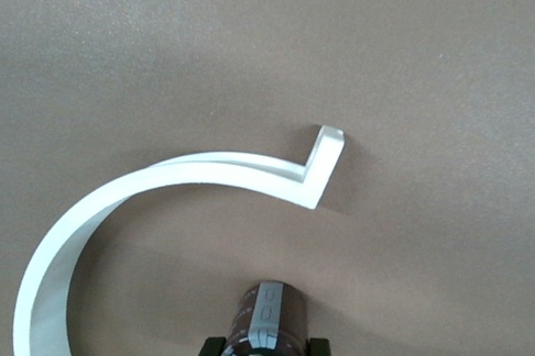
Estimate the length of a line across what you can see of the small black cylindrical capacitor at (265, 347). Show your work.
Real span ≈ 2.6 cm
Edges: (226, 347), (306, 347)
Span in pixels = 306 - 226 = 80 px
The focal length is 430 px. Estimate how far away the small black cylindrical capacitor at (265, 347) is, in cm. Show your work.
Depth = focal length * real span / span in pixels = 430 * 2.6 / 80 = 14.0 cm
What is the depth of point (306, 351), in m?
0.140
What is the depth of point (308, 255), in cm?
16.9
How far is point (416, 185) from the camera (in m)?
0.160
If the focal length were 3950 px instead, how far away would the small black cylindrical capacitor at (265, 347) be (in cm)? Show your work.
Depth = focal length * real span / span in pixels = 3950 * 2.6 / 80 = 128.4 cm
